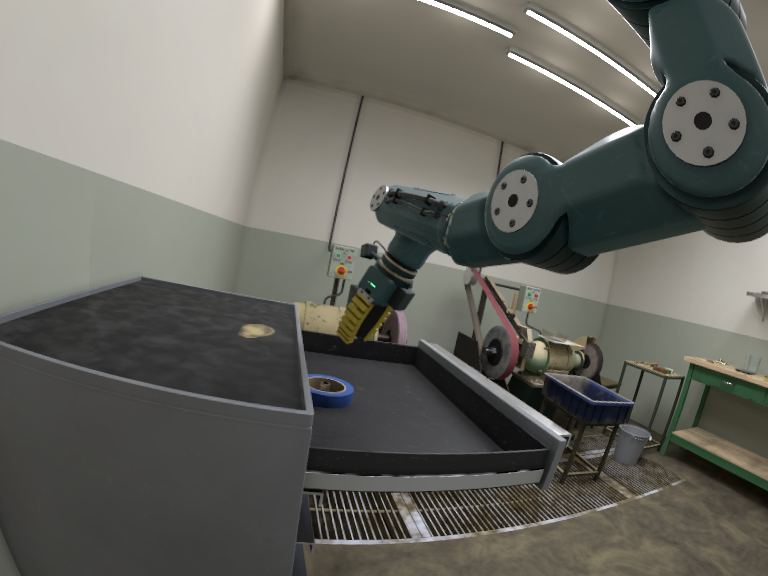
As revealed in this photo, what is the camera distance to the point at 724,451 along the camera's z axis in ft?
6.359

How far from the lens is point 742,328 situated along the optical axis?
2.312 m

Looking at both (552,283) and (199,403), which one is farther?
(552,283)

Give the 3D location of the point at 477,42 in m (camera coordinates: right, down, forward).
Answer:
(0.581, -1.524, 1.941)

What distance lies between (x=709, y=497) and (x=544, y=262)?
9.958 ft

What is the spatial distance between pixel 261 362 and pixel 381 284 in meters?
0.216

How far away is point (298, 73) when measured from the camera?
2831mm

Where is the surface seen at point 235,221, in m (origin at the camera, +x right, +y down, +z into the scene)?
(-1.036, -0.464, 2.455)

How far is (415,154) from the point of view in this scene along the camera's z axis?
333.6 cm

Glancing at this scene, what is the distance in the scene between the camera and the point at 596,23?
139.6cm

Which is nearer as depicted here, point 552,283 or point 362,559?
point 362,559

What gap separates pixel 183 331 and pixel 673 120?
651 mm

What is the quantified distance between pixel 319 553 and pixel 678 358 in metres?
3.752

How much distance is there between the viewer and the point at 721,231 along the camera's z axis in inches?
6.56

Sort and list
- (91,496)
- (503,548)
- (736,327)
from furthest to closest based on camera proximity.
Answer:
(736,327), (503,548), (91,496)

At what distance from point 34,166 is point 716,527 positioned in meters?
3.186

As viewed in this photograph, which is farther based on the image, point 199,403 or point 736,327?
point 736,327

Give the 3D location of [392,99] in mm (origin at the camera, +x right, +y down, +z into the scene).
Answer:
(77, -1711, 3121)

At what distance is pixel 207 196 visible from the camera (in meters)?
1.504

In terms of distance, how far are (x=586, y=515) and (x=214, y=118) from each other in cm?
266.5

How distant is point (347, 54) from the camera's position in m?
2.408

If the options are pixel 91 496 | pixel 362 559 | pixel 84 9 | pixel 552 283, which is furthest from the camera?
pixel 552 283

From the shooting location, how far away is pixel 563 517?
160.3 cm
